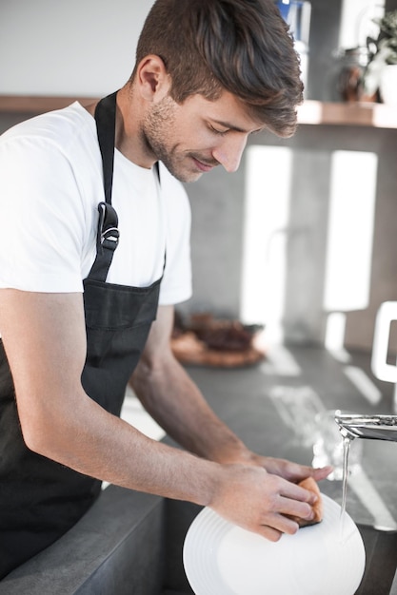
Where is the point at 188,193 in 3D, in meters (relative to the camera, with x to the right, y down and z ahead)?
(-0.04, -0.40, 2.74)

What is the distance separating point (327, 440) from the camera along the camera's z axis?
1630 mm

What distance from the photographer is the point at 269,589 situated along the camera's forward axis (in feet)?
3.55

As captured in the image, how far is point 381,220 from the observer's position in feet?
8.53

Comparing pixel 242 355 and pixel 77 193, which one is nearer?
pixel 77 193

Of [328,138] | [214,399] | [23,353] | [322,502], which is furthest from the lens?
[328,138]

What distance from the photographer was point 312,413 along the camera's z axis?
2016 mm

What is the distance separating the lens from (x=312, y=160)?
2.61 m

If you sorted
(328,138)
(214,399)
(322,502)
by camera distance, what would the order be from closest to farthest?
(322,502), (214,399), (328,138)

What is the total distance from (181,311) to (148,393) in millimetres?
1340

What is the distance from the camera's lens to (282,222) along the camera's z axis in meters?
2.70

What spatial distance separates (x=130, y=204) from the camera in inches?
48.4

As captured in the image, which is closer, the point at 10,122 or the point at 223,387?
the point at 223,387

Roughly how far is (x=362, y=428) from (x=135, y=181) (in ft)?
1.82

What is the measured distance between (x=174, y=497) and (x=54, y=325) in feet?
1.14

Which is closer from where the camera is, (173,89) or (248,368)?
(173,89)

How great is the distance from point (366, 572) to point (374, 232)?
1.61 m

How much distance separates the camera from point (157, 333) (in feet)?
4.80

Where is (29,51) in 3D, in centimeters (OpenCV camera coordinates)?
(-56, -82, 239)

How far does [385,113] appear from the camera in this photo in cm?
206

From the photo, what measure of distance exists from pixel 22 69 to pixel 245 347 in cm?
121

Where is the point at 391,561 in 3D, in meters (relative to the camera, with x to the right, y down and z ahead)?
(0.34, 0.47, 1.28)

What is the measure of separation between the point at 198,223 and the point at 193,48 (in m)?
1.73
